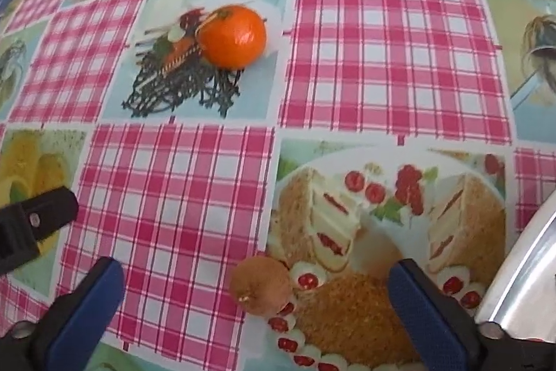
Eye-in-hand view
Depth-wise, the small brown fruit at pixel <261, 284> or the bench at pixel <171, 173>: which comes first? small brown fruit
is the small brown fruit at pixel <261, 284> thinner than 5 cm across yes
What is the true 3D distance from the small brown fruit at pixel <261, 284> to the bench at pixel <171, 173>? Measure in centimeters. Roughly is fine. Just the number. 8
